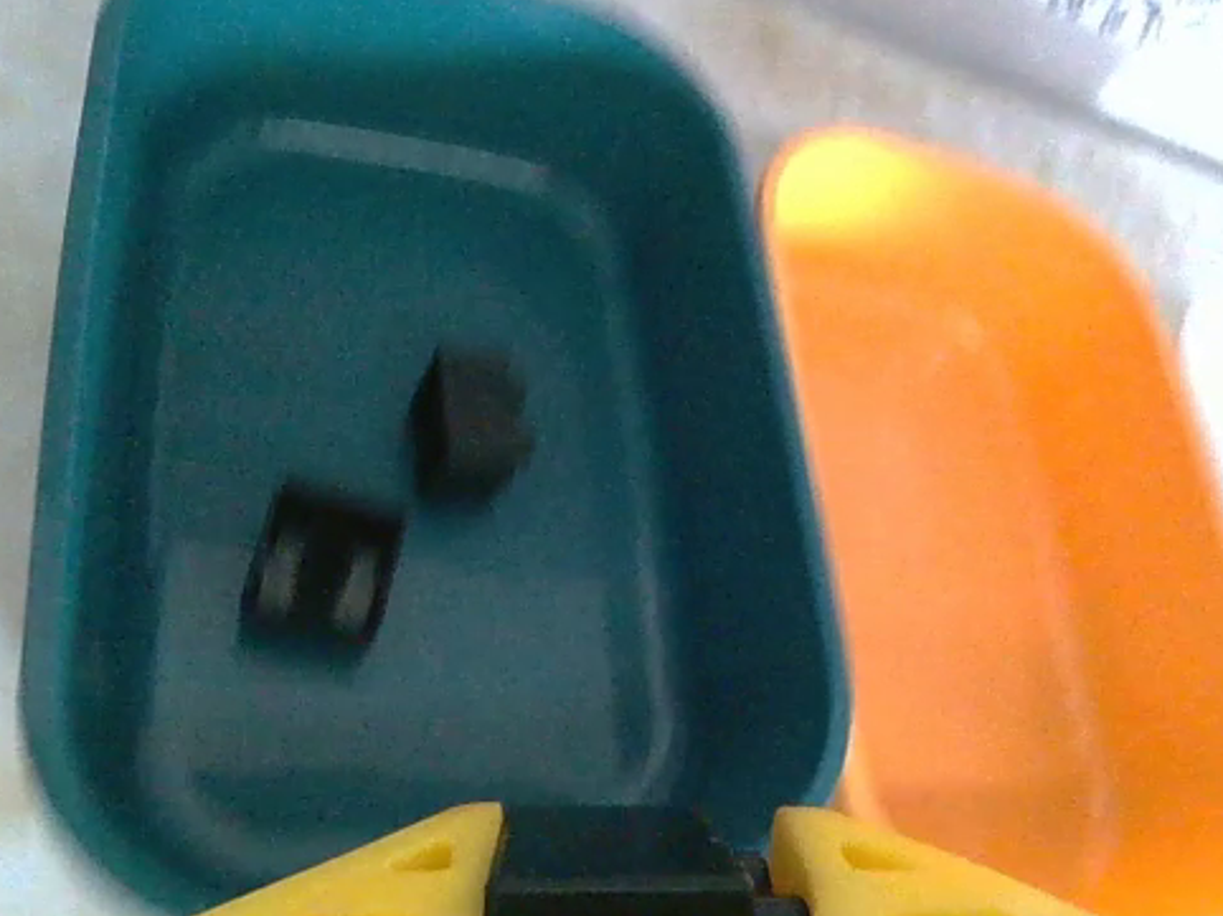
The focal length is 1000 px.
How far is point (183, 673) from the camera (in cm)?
23.1
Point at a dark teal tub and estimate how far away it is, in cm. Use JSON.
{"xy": [356, 161], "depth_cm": 30.6}
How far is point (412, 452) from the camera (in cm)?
27.7
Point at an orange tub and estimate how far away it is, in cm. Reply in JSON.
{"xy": [1072, 714], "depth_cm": 34.0}
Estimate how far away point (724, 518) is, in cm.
26.8
